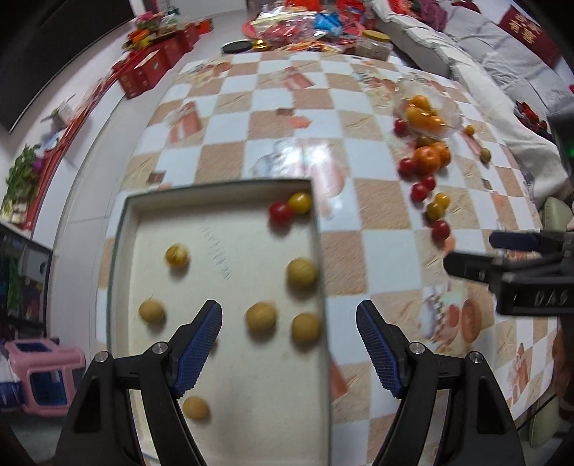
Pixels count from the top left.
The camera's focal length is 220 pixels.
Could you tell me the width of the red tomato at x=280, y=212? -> 0.022 meters.
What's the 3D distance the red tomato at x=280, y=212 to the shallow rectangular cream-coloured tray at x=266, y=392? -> 0.168 meters.
